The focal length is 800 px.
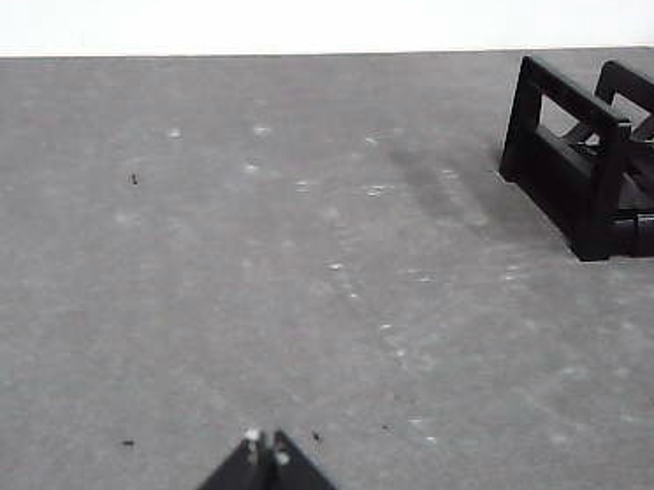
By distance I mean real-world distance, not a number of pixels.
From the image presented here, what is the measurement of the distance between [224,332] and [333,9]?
19.48 inches

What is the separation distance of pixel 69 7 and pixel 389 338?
50.9 centimetres

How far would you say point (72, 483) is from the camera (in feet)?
0.910

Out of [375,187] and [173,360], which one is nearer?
[173,360]

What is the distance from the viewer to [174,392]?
0.326 m

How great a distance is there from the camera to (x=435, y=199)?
1.687 feet

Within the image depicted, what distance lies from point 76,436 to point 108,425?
0.042 feet

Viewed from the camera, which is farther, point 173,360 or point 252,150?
point 252,150

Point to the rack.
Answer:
[640, 155]

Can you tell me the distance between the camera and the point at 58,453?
28.9 cm

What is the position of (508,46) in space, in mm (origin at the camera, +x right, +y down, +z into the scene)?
(182, -200, 841)

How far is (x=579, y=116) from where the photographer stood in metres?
0.459

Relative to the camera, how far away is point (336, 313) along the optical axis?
1.277 ft

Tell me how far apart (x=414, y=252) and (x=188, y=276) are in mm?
127

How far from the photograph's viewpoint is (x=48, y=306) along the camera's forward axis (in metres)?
0.374

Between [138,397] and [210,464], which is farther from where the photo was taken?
[138,397]

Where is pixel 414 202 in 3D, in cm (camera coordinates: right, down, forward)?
(5.4, -2.6, 50.7)

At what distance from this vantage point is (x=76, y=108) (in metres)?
0.619
